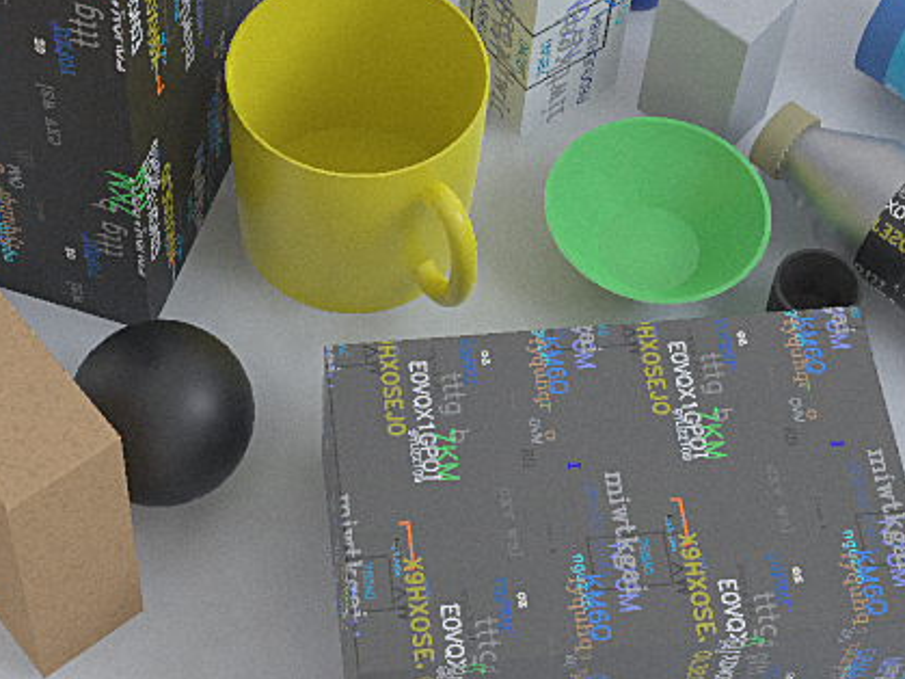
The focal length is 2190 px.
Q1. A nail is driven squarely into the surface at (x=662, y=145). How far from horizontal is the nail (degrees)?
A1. 36

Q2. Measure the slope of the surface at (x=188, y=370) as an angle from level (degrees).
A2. 20

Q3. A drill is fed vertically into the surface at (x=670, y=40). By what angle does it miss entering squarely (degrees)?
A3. 90

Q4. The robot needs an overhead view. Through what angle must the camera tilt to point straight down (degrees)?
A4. 32

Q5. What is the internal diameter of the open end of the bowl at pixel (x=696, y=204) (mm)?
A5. 84

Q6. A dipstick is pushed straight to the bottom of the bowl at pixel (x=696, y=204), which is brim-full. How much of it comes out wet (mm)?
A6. 28

